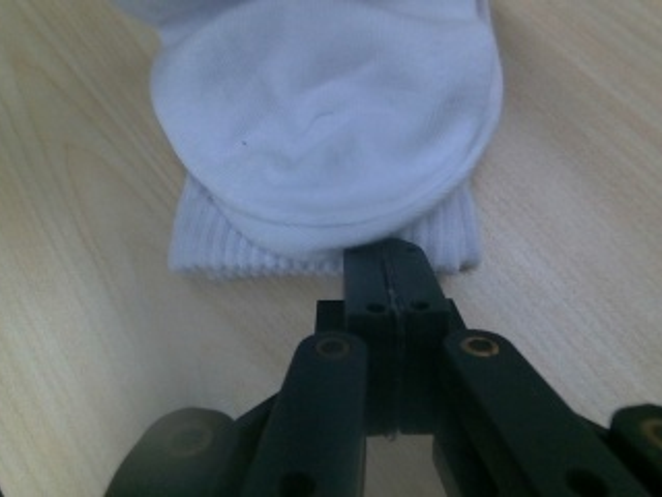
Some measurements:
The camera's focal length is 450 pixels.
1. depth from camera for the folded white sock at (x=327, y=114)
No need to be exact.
10 centimeters
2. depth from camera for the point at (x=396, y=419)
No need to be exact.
7 centimeters
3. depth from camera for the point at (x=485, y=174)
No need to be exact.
12 centimeters
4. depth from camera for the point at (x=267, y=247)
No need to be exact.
10 centimeters
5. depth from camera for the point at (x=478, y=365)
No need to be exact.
6 centimeters
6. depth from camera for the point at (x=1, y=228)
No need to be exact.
15 centimeters
